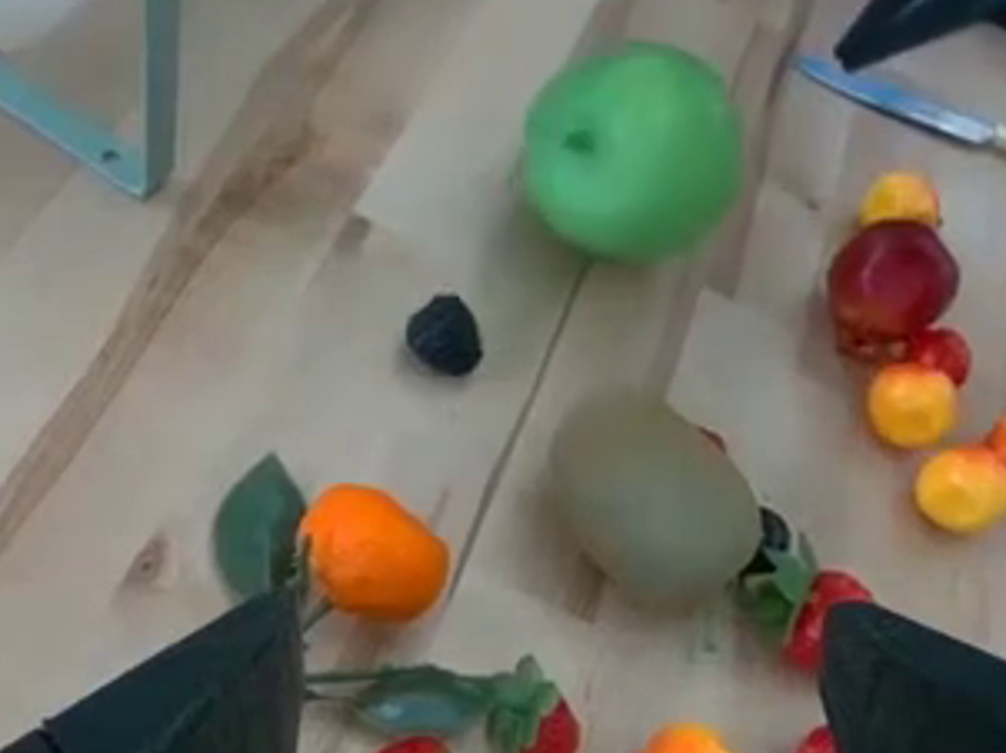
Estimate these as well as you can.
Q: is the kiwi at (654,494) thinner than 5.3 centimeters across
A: No
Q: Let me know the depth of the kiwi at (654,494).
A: About 12.6 inches
